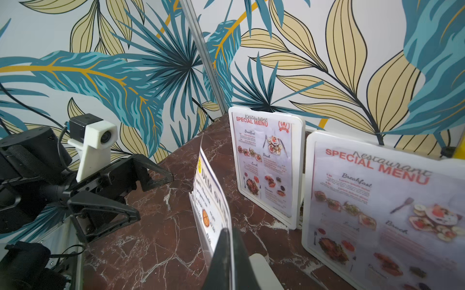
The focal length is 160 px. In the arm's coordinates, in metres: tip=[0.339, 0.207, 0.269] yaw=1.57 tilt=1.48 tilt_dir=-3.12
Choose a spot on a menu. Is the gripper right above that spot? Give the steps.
Menu: pixel (264, 135)
Spot straight below the gripper: below the image
Offset right in the image ≈ 0.045 m
Offset up in the image ≈ 0.212 m
Image right, in the arm's axes = (cos(yaw), sin(yaw)) = (cos(1.57), sin(1.57)) = (0.001, 1.000)
Image up, in the arm's axes = (-sin(yaw), cos(yaw)) = (-1.000, 0.001)
Move = offset right × image right + offset up × image up = 0.045 × (0.001, 1.000) + 0.212 × (-1.000, 0.001) = (-0.212, 0.045) m
Goal = tip + move = (0.339, 0.207) + (-0.212, 0.045) = (0.127, 0.252) m
Length of the move = √((-0.212)² + 0.045²) = 0.217 m
Lined up (within 0.02 m)? 0.217 ≥ 0.02, so no
